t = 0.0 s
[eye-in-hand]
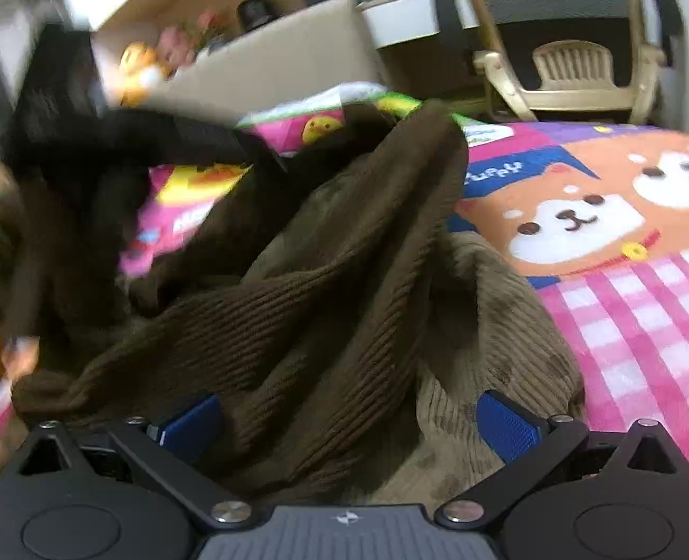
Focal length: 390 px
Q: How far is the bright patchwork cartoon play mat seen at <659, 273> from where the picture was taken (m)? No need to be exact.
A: 0.18
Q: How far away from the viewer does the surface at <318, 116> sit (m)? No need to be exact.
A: 0.83
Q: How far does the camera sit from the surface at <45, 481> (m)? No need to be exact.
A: 0.05
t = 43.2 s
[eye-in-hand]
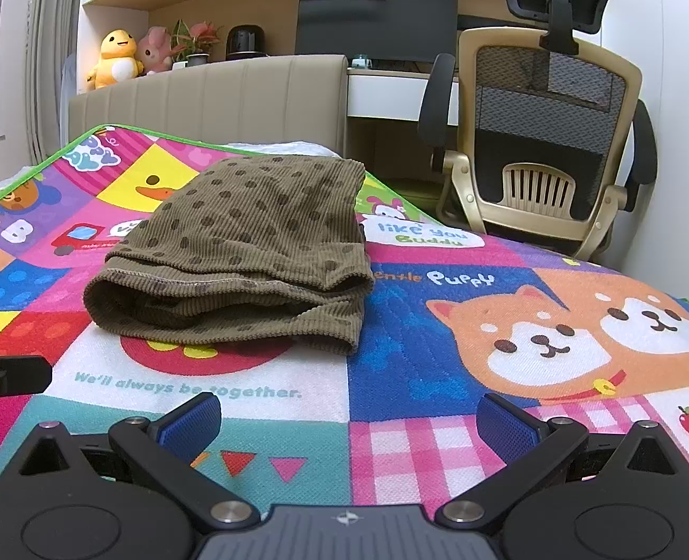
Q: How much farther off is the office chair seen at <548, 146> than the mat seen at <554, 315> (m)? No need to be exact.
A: 0.57
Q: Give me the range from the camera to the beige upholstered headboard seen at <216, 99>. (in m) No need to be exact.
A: 1.31
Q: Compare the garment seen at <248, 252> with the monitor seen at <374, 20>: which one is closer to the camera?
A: garment
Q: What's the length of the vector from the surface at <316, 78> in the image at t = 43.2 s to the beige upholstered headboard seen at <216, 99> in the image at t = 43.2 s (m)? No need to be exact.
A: 0.40
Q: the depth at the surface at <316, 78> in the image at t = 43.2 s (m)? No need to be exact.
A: 1.22
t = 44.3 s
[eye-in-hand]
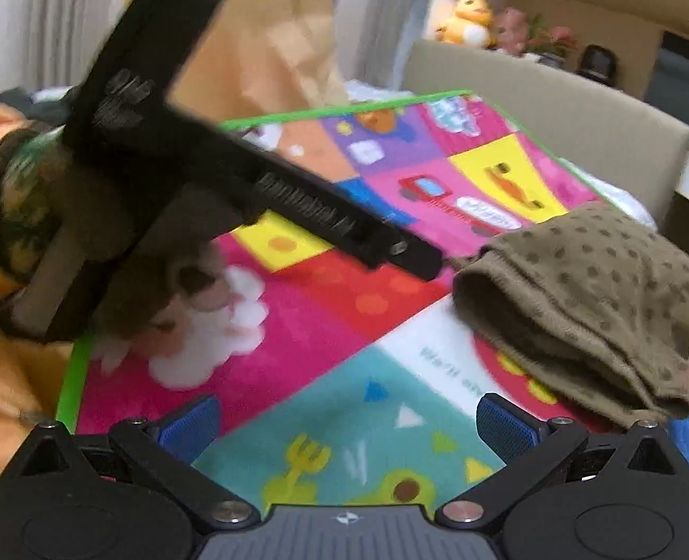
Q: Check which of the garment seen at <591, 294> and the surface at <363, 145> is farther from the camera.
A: surface at <363, 145>
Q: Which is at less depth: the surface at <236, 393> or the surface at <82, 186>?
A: surface at <82, 186>
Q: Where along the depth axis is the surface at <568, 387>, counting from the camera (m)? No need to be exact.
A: 0.22
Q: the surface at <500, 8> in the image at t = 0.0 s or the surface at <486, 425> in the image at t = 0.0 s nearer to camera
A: surface at <486, 425> in the image at t = 0.0 s
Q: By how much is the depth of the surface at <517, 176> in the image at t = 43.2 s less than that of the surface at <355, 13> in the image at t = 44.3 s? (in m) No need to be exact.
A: 1.39
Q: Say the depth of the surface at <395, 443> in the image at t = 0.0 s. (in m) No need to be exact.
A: 0.14
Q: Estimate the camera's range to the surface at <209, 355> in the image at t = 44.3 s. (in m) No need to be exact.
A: 0.21
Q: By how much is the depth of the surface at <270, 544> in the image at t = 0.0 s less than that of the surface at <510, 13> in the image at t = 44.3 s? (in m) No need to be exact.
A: 1.58
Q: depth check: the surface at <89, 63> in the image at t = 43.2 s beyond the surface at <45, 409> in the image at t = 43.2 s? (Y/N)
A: Y
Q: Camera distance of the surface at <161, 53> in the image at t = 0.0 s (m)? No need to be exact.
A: 1.78
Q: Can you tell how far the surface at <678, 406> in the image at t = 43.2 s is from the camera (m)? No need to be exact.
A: 0.18
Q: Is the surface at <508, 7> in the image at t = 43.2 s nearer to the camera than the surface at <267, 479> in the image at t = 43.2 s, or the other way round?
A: surface at <267, 479> in the image at t = 43.2 s
